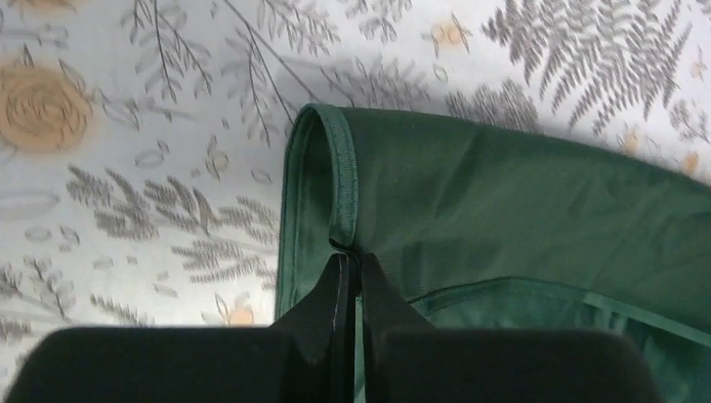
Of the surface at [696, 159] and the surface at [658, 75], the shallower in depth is the surface at [658, 75].
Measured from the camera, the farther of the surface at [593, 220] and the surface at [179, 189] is the surface at [593, 220].
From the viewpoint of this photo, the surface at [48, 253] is 147 millimetres away.
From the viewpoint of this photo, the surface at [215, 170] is 162 millimetres away.
